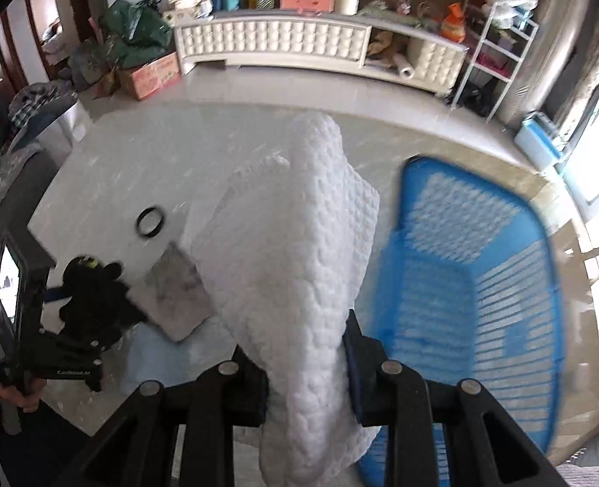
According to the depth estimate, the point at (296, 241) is 9cm from the camera.
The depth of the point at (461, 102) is 127cm.
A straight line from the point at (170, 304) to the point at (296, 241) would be 29cm long.
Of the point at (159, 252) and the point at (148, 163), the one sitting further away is the point at (148, 163).
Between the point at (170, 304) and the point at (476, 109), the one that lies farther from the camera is the point at (476, 109).
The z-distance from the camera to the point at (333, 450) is 8cm.
